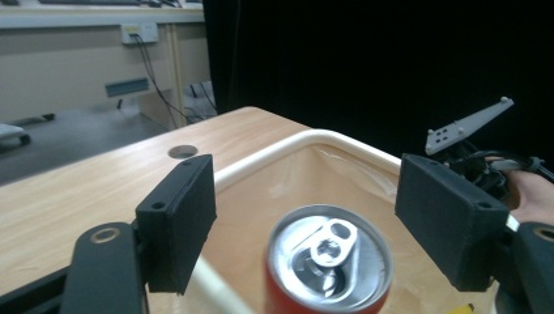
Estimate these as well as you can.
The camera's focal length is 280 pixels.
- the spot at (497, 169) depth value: 28.9 centimeters
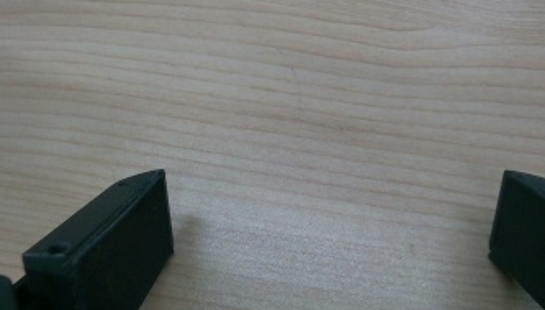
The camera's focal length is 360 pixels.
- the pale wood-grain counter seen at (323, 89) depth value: 14.1 centimeters
